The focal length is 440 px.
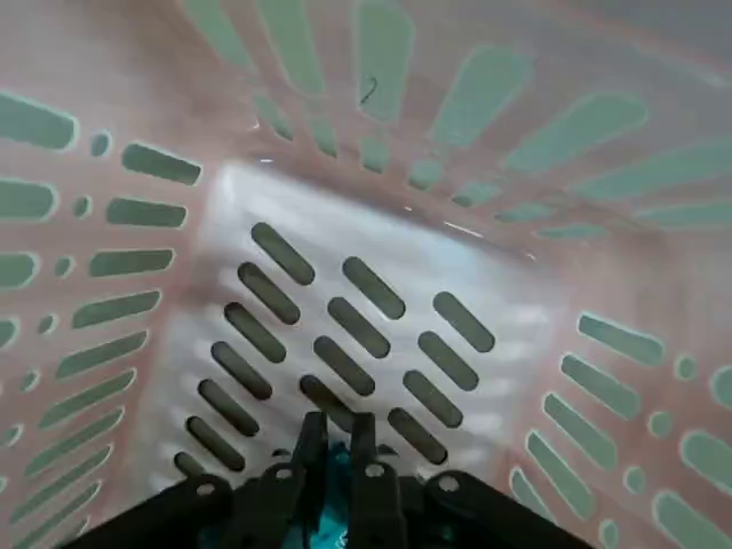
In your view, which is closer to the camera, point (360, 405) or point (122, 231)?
point (122, 231)

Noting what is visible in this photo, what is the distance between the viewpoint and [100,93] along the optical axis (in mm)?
102

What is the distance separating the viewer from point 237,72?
0.343ft

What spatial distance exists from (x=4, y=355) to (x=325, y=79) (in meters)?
0.102

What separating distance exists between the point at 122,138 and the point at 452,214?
0.115 meters

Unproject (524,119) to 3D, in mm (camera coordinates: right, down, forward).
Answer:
(25, -25, 71)

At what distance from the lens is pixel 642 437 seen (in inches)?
4.81

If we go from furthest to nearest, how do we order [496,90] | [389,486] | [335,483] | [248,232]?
1. [248,232]
2. [335,483]
3. [389,486]
4. [496,90]

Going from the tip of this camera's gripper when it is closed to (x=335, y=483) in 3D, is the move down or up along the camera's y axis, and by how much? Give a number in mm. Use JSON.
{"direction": "down", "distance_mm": 23}

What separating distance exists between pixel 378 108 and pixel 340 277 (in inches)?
4.09

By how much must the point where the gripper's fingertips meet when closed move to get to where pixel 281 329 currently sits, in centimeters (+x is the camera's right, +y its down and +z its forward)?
(-2.8, -3.1, 3.6)

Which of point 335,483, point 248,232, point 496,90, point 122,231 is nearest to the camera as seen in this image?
point 496,90

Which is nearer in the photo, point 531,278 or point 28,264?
point 28,264

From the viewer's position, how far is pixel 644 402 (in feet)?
0.412

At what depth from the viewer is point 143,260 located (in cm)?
15.2

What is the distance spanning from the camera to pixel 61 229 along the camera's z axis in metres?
0.110

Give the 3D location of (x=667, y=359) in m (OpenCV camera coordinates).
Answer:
(0.084, 0.023, 0.122)

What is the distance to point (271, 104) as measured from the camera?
0.123 meters

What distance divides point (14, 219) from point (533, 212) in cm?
13.2

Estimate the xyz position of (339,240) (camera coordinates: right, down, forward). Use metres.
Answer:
(-0.012, -0.015, 0.187)

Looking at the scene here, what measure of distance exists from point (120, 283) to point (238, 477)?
10.6 cm

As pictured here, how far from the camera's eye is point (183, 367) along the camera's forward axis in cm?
19.3

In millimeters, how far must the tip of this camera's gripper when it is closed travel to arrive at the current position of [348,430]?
42

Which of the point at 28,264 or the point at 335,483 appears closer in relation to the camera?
the point at 28,264

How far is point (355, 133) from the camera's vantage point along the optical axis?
0.394 feet

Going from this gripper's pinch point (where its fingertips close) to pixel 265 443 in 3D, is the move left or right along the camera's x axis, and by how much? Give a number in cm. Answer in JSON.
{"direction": "left", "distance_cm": 3.7}

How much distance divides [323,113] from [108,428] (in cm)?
14.8
